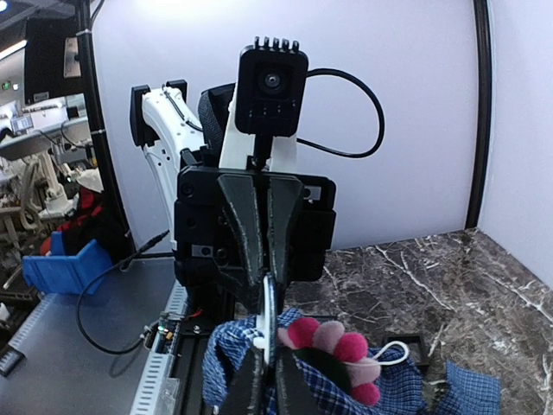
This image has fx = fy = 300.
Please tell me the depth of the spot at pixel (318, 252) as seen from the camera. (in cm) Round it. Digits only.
19
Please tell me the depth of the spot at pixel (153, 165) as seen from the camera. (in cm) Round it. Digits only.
49
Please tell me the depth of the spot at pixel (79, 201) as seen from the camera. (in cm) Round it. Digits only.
73
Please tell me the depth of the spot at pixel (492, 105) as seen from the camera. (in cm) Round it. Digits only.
63
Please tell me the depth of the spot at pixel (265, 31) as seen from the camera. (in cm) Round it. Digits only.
57
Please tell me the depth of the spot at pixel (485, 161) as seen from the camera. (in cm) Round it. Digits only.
69
